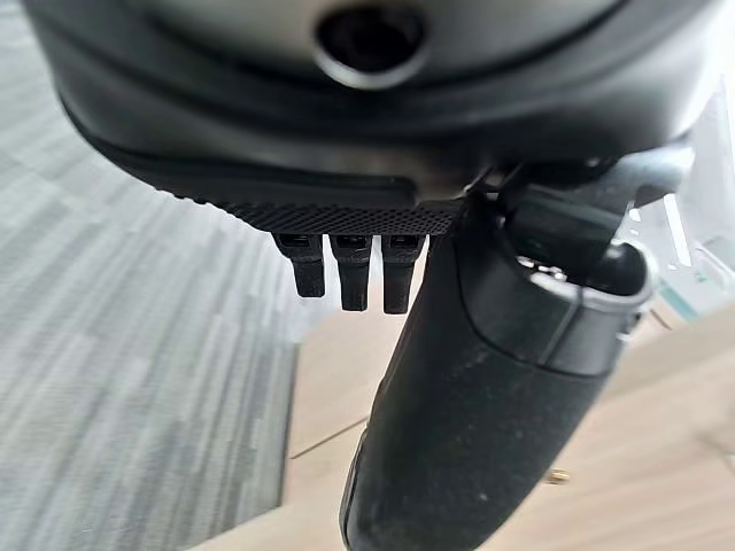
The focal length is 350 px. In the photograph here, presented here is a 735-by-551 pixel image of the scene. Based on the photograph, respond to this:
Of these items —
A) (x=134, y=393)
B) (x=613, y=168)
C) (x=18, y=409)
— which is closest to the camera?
(x=613, y=168)

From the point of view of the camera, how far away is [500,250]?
61 mm

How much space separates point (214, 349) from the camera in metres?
0.88

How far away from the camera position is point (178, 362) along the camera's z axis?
793mm

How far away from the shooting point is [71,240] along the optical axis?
75.5cm

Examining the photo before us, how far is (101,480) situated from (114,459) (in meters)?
0.04

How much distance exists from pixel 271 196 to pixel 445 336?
0.05 meters

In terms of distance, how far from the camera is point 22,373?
0.57 meters

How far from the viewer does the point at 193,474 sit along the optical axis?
27.45 inches

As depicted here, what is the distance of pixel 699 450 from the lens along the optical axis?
1.204 ft

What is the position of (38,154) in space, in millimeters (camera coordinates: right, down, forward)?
(-808, -315, 802)

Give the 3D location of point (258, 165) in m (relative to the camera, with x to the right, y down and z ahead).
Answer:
(-0.019, -0.019, 0.054)

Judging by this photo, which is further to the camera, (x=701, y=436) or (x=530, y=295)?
(x=701, y=436)

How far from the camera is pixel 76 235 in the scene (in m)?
0.77

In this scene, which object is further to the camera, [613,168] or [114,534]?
[114,534]

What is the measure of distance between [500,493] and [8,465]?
2.419 ft

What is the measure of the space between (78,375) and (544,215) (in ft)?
2.73

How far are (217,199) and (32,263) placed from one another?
892mm

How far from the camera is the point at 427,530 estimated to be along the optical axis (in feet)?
0.35

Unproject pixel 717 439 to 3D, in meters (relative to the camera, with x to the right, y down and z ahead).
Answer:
(0.350, 0.158, 0.363)

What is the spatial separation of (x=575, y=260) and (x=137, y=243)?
3.430ft

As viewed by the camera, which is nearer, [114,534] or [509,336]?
[509,336]

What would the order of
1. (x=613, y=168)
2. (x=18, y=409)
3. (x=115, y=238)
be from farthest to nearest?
(x=115, y=238), (x=18, y=409), (x=613, y=168)
